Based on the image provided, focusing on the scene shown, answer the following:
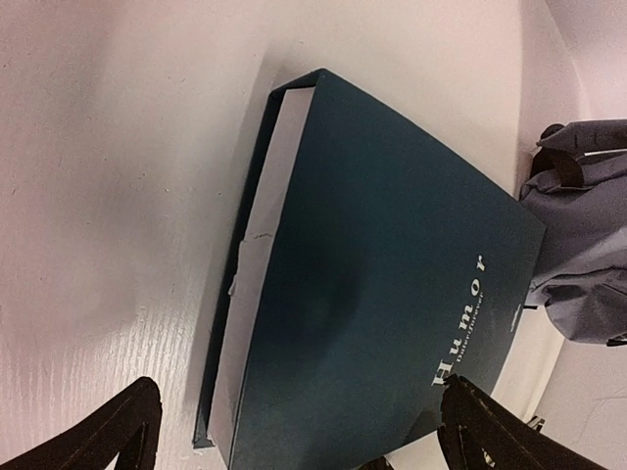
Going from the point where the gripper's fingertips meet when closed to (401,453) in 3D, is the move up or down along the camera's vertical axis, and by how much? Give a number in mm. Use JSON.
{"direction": "down", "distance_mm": 150}

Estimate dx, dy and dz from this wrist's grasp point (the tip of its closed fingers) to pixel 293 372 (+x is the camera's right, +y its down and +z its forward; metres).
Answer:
(-0.005, 0.002, 0.024)

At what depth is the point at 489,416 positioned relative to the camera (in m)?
0.07

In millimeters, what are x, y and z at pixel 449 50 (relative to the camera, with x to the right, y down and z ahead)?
(103, -128, 201)

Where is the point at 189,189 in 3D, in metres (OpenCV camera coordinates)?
(-0.045, -0.015, 0.125)

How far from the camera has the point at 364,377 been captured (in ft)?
0.46

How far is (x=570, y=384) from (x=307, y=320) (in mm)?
841

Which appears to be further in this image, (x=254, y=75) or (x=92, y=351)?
(x=254, y=75)

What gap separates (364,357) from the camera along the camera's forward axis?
0.448 feet

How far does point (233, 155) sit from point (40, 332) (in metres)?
0.11

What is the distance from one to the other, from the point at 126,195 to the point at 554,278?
35.0 centimetres

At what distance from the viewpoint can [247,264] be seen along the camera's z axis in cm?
12.2

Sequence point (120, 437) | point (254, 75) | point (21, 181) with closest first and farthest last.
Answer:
point (120, 437), point (21, 181), point (254, 75)

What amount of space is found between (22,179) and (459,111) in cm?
25.6

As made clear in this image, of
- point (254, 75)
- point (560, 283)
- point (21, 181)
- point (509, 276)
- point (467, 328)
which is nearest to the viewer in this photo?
point (21, 181)

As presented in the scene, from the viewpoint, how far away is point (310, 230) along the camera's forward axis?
0.11 meters

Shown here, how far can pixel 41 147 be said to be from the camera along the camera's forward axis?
0.09 meters

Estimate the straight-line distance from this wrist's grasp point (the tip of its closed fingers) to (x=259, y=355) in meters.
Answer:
0.02

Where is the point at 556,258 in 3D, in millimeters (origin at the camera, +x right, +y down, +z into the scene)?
(232, 27, 247)

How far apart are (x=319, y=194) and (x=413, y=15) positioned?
0.513 ft

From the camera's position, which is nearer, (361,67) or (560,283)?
(361,67)

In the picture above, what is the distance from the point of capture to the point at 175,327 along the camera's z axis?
0.423ft

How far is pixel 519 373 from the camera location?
16.06 inches

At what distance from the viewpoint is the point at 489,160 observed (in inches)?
9.66

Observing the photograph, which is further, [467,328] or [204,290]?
[467,328]

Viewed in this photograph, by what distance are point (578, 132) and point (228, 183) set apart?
33.4 centimetres

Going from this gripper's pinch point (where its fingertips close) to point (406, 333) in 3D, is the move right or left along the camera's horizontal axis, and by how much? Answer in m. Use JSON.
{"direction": "right", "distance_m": 0.048}
